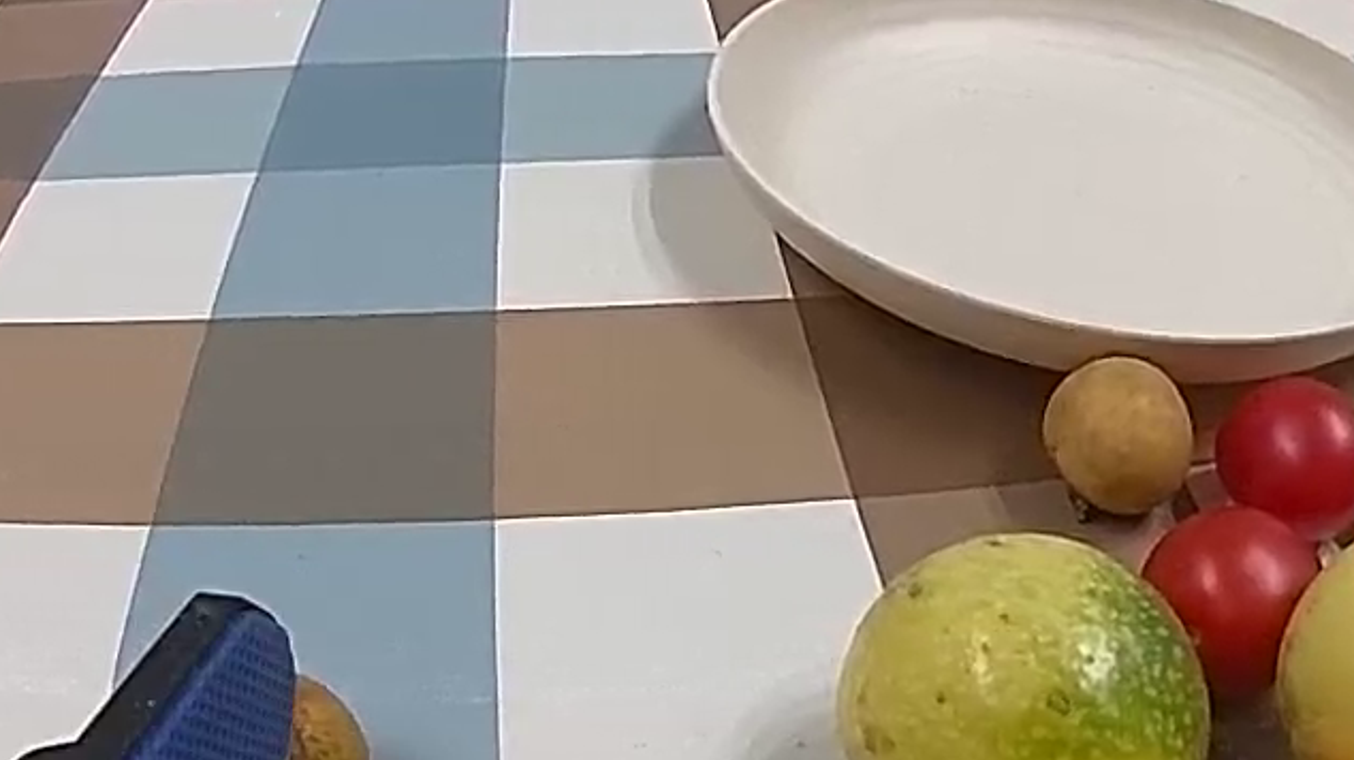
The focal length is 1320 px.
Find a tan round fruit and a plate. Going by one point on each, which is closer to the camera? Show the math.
Tan round fruit: pixel (1115, 425), depth ≈ 26.9 cm
Plate: pixel (1058, 167), depth ≈ 41.1 cm
Depths: 26.9 < 41.1
Answer: tan round fruit
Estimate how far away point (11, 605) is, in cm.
21.9
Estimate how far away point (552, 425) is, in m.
0.29
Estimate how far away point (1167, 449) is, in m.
0.27
